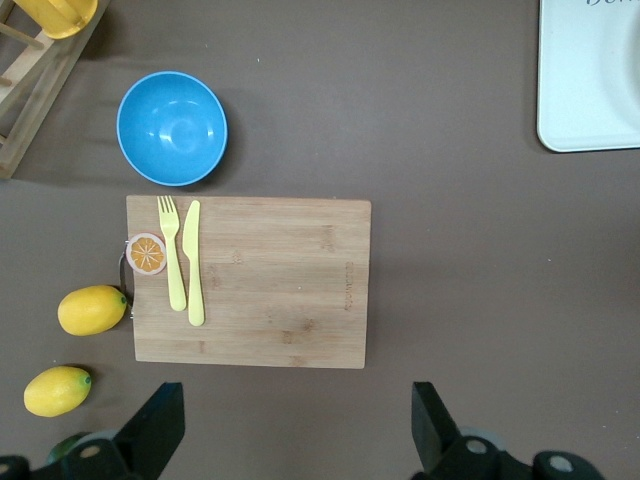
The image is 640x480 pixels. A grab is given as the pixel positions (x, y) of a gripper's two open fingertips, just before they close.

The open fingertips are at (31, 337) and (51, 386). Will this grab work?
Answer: No

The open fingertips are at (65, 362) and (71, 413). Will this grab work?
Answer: Yes

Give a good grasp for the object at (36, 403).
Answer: [[42, 364], [83, 410]]

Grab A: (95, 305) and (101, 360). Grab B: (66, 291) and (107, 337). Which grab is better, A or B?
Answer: B

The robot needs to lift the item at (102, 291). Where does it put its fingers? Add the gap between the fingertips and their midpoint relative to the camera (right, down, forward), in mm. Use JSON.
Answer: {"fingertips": [[79, 280], [113, 335]], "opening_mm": 87, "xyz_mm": [-311, 87, 528]}

